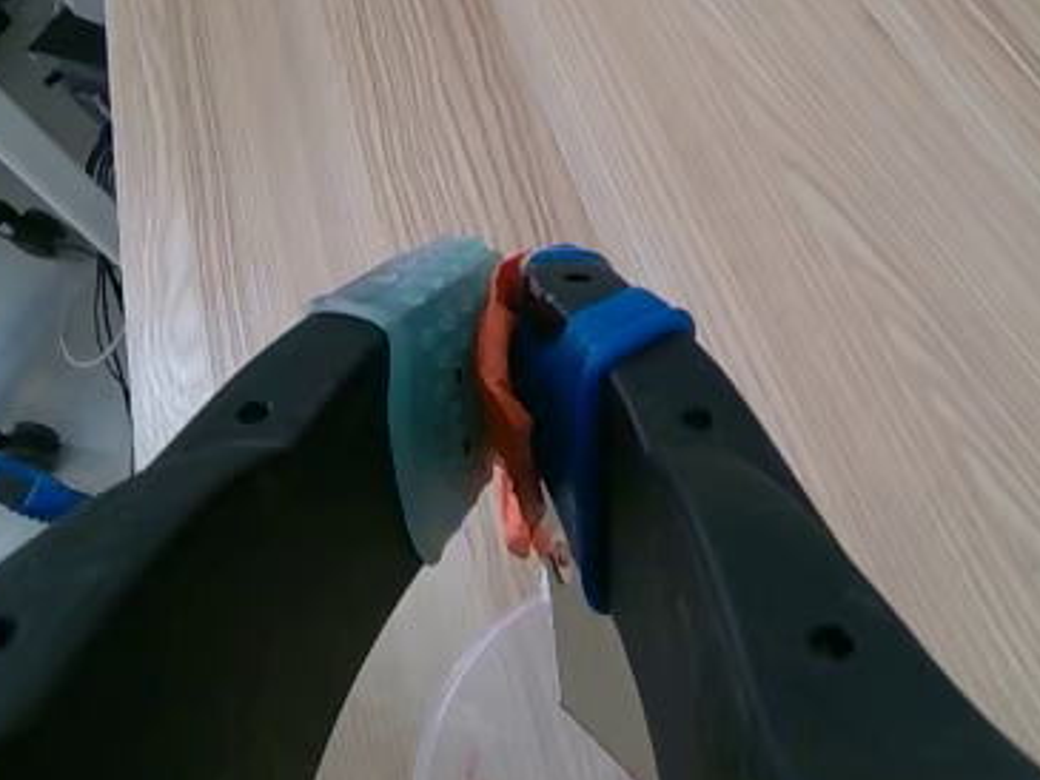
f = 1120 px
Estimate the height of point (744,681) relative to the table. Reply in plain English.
Point (744,681) is 0.274 m above the table.

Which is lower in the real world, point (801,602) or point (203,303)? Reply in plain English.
Of point (801,602) and point (203,303), point (203,303) is lower.

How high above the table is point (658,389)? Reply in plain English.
Measured up from the table, point (658,389) is at 0.256 m.

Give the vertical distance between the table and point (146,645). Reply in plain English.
Point (146,645) is 0.280 m above the table.

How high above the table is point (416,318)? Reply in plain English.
Relative to the table, the height of point (416,318) is 0.255 m.

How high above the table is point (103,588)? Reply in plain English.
Relative to the table, the height of point (103,588) is 0.283 m.

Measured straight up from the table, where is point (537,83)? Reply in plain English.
Point (537,83) is 0.000 m above the table.

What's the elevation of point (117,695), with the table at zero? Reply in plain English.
Point (117,695) is 0.281 m above the table.

